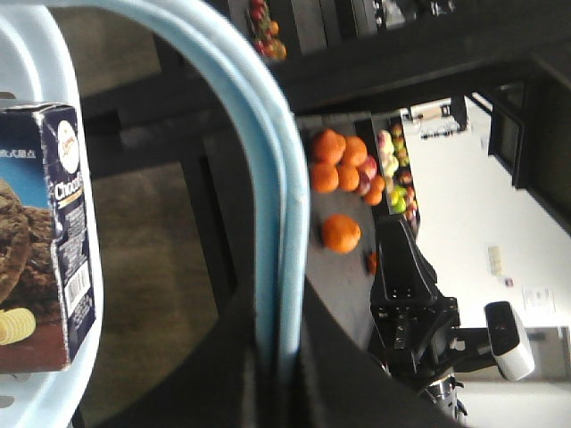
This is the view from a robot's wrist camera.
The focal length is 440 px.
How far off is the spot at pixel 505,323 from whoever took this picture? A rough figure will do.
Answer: 15 in
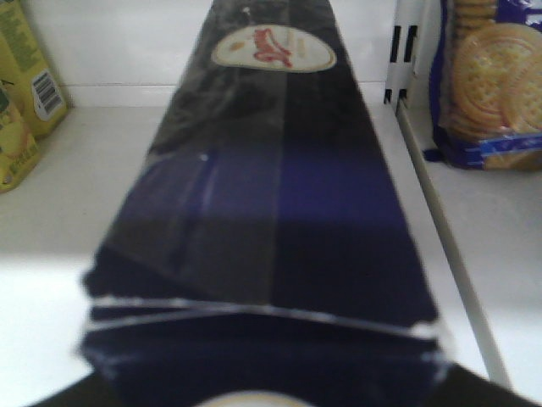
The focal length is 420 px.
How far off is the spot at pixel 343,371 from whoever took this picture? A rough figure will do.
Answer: 2 in
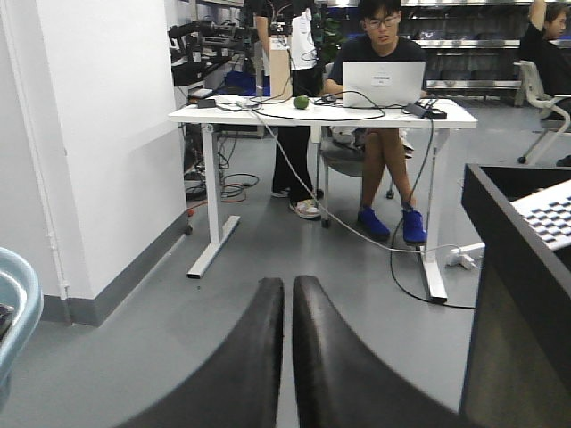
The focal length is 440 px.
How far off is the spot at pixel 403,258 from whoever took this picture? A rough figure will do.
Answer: 90 in
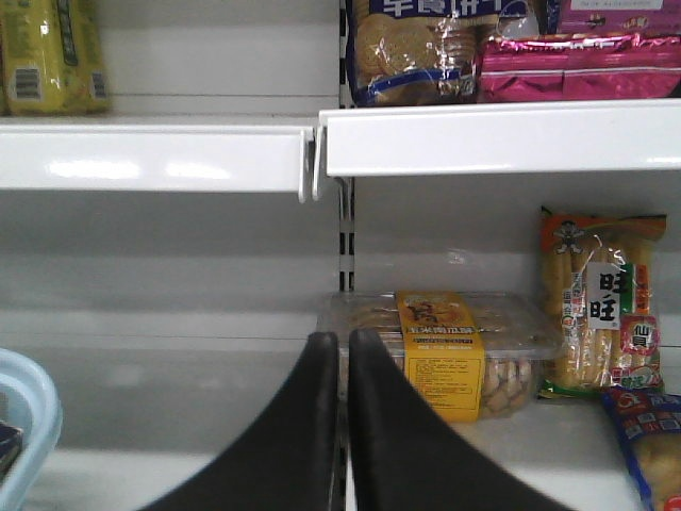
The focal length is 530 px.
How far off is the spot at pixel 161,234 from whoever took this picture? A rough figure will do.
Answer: 26 in
